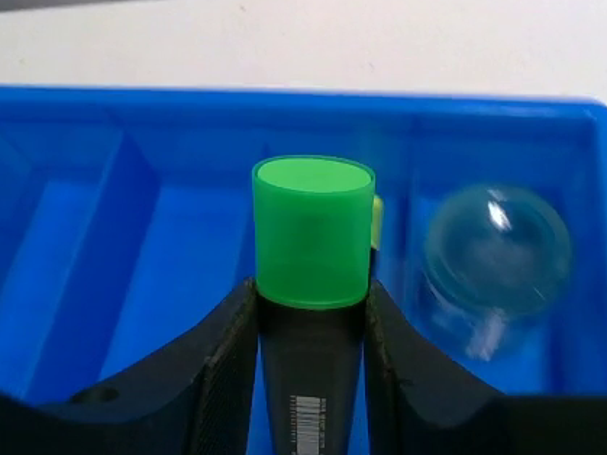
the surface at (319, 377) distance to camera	5.6 in
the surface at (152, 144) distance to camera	12.7 in
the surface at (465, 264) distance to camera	9.3 in
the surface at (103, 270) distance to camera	12.0 in
